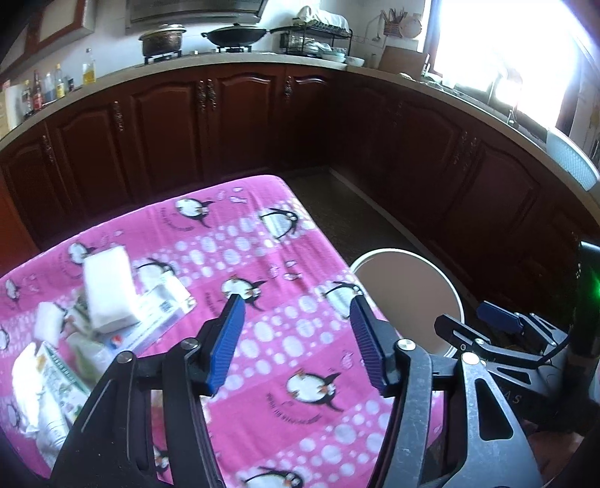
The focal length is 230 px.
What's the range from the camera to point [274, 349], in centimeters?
Roughly 22.6 cm.
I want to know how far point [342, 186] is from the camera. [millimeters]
I'd say 1505 mm.
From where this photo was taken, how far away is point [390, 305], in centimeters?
56.8 cm or so.
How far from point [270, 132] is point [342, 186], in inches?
The distance is about 23.7 in.
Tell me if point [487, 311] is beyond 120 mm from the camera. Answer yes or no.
Yes
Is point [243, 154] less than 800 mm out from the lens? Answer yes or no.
No
